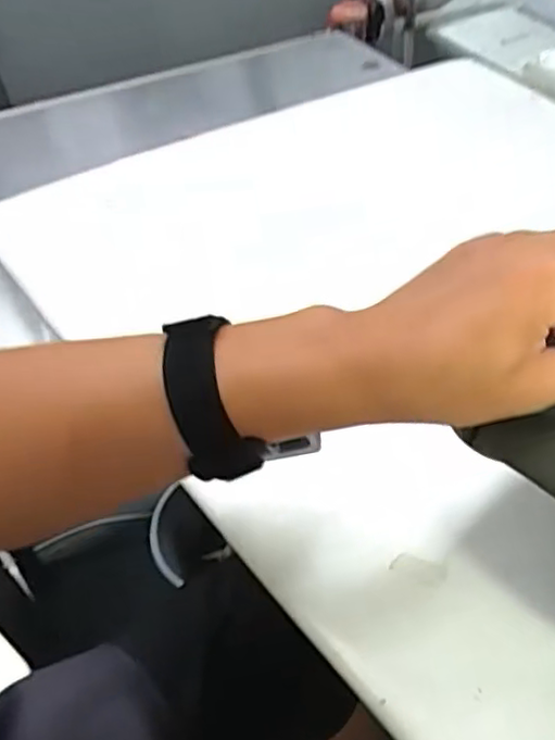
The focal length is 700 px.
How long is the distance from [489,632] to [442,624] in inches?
1.01

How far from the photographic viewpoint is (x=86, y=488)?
322mm

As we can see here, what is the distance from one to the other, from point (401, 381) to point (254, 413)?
0.062m

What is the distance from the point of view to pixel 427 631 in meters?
0.355

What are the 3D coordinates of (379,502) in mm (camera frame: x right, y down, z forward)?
(62, 80, 401)

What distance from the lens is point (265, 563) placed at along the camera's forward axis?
1.298ft

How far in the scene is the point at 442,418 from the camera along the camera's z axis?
0.294 metres

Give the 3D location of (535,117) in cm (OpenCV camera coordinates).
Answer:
(31.0, -28.9, 83.0)

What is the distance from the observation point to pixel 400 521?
0.394 meters

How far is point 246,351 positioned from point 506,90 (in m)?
0.680

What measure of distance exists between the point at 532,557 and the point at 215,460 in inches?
7.50

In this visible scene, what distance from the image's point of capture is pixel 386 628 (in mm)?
362

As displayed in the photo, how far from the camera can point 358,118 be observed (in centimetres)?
82.9

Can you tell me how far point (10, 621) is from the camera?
54.2cm

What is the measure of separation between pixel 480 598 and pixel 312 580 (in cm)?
9.5

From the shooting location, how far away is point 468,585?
368 millimetres

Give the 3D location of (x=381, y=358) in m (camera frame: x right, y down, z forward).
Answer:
(0.043, -0.003, 0.276)
